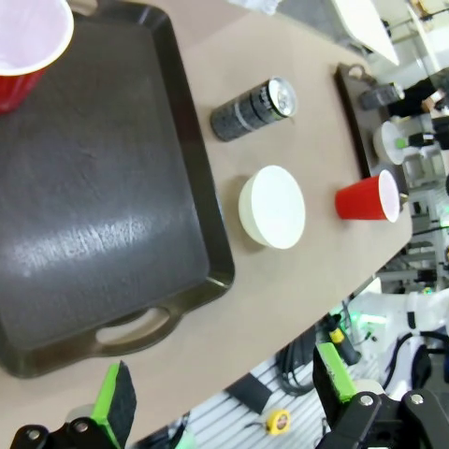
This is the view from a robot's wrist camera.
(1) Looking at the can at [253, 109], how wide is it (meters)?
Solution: The true width of the can at [253, 109] is 0.049 meters.
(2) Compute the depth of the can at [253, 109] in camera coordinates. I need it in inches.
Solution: The can at [253, 109] has a depth from the camera of 15.4 inches.
